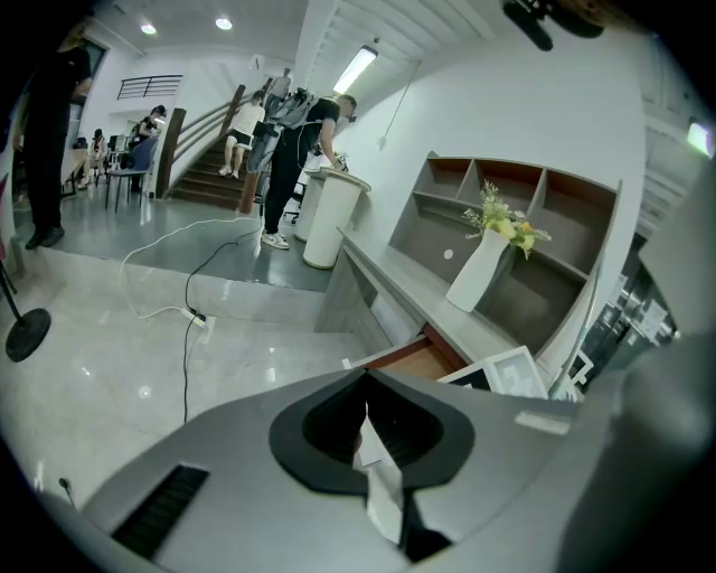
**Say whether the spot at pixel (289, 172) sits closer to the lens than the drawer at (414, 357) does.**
No

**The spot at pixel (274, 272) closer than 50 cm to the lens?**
No

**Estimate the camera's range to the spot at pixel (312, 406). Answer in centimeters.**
Approximately 6.3 cm

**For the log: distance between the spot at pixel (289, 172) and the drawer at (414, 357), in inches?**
Approximately 58.9 in

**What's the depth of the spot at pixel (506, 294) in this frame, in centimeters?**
Approximately 52.4 cm

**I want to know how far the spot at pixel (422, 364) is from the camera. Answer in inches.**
Approximately 15.1 in

